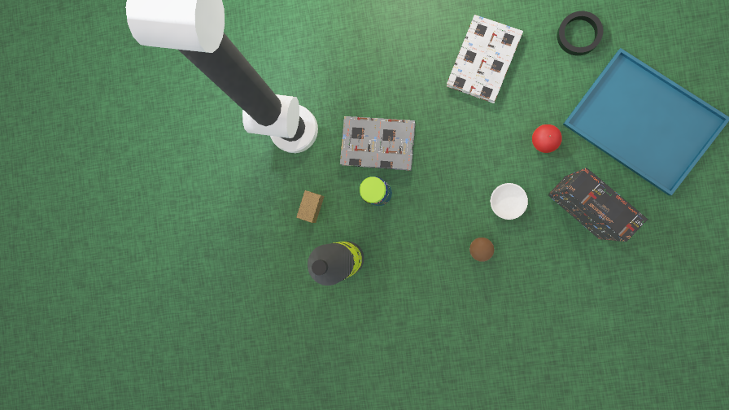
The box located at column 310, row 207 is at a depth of 4 feet.
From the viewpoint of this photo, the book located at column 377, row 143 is 4 feet away.
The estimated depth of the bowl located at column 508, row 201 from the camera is 4 feet.
